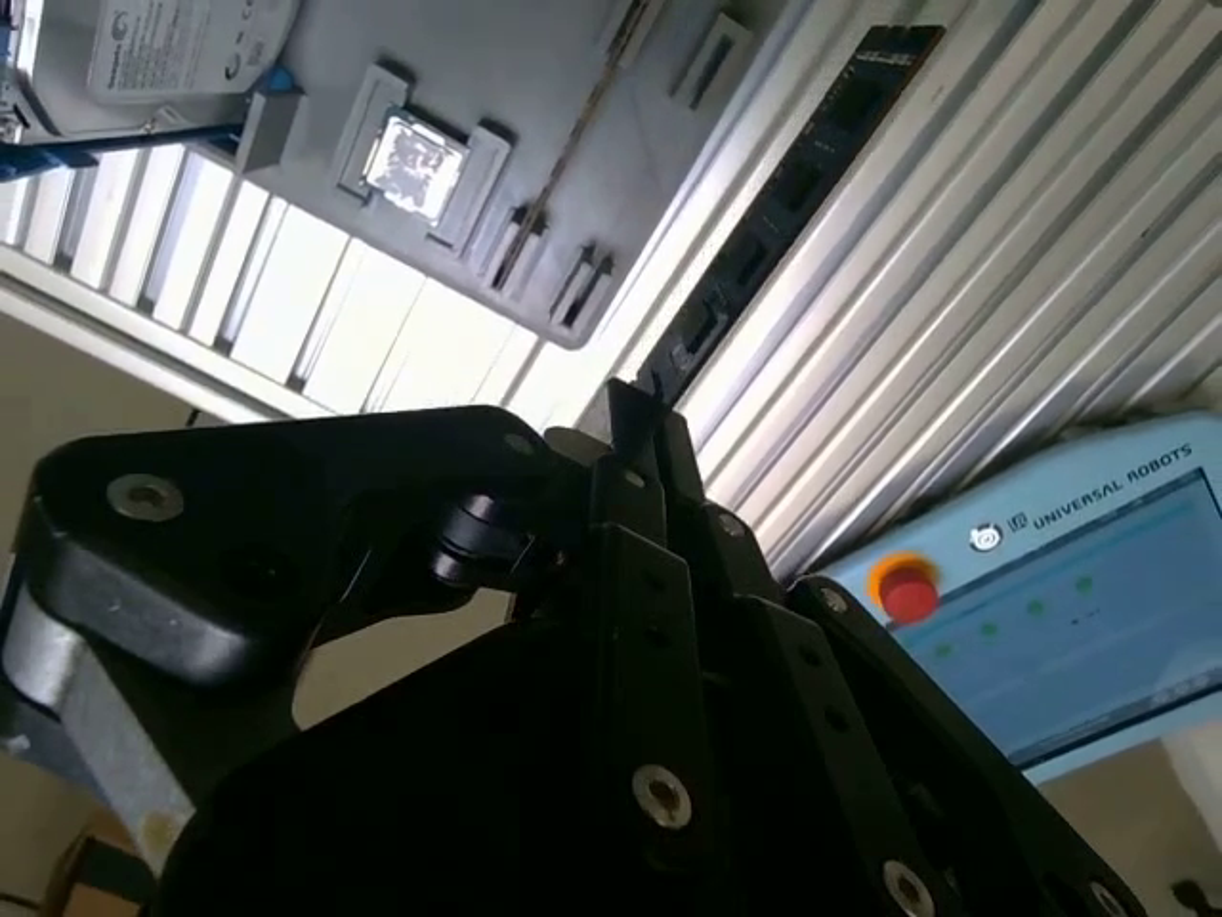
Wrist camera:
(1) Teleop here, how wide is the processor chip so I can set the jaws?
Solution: About 37 millimeters
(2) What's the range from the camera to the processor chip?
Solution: About 320 millimeters
